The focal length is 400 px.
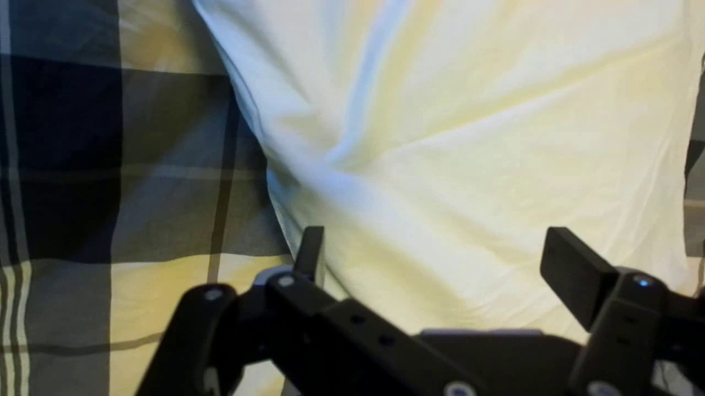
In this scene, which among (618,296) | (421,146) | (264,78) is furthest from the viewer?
(421,146)

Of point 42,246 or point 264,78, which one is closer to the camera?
point 264,78

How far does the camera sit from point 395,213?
288 mm

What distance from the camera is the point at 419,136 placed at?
0.29 m

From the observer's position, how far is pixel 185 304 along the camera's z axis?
103 mm

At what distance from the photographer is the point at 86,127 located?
28.3 cm

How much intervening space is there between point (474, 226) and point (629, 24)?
0.20 meters

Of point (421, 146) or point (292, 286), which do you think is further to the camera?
point (421, 146)

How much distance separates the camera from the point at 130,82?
0.926 feet

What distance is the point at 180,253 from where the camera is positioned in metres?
0.34

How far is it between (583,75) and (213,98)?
0.929 ft

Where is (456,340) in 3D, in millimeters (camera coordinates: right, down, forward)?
(23, 33, 93)

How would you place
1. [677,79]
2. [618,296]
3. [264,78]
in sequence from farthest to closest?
[677,79] → [264,78] → [618,296]

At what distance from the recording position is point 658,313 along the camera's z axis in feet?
0.31

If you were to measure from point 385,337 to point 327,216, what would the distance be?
0.655ft

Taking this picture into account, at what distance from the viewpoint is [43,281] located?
1.022ft

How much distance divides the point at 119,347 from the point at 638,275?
0.38 m

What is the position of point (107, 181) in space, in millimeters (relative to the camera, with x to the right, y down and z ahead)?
(-184, -13, 300)

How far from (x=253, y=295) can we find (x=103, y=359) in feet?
1.03

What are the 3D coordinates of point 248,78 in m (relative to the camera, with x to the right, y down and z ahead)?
(-0.067, -0.076, 0.253)

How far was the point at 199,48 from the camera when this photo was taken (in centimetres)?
28.8

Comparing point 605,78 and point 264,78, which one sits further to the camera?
point 605,78

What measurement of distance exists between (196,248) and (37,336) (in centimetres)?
14.1
